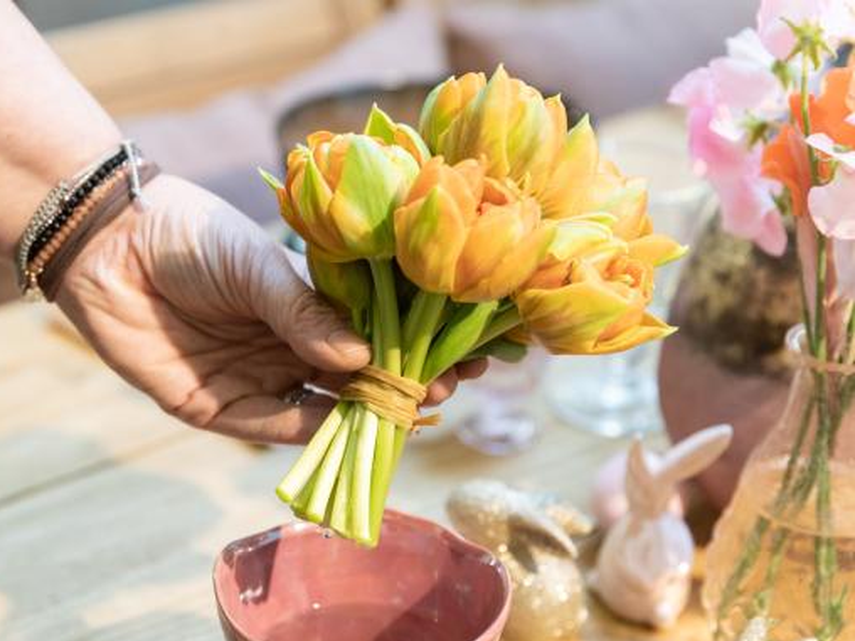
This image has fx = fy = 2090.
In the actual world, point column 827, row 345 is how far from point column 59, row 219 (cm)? Close to 35.3 cm.
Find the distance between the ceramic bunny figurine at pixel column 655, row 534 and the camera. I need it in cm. The camera is 96.9 cm from the ceramic bunny figurine at pixel column 655, row 534.
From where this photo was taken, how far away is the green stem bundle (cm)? I'd say 81.9 cm.
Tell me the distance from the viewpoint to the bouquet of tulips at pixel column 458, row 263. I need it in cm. Around 77.0 cm.
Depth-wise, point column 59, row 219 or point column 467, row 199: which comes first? Going with point column 467, row 199.
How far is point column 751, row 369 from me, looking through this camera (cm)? Point column 751, row 369 sits about 99.6 cm away.
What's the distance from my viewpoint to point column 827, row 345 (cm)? It's 88.4 cm away.
